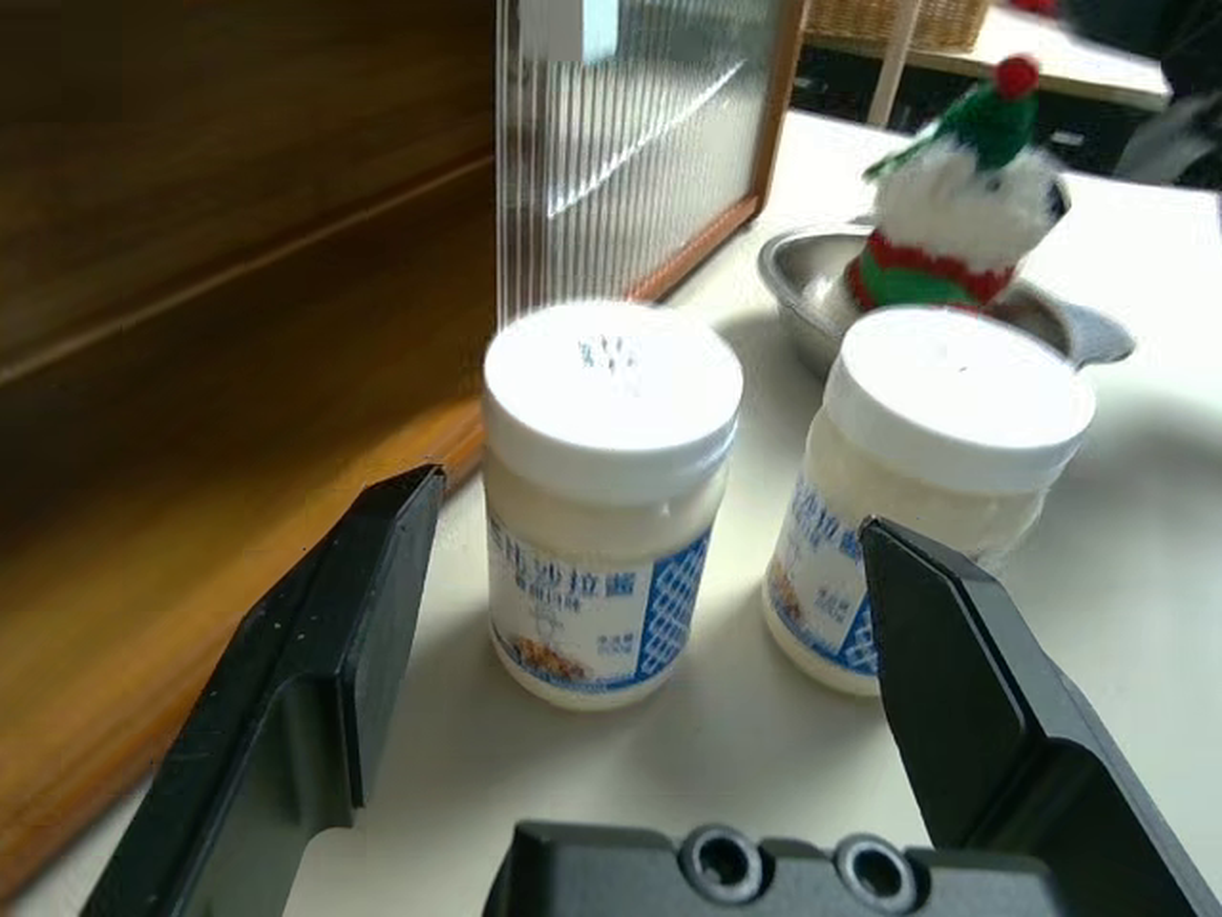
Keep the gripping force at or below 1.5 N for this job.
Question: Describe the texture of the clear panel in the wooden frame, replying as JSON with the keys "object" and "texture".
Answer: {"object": "clear panel", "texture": "ribbed with vertical lines"}

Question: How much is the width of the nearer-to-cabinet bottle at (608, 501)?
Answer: about 2.1 inches

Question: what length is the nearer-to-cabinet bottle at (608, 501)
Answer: about 4.1 inches

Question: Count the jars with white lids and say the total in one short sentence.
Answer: There are two jars with white lids.

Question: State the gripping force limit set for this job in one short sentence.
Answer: The gripping force limit is 1.5 N.

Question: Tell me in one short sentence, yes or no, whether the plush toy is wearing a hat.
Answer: Yes, the plush toy is wearing a hat.

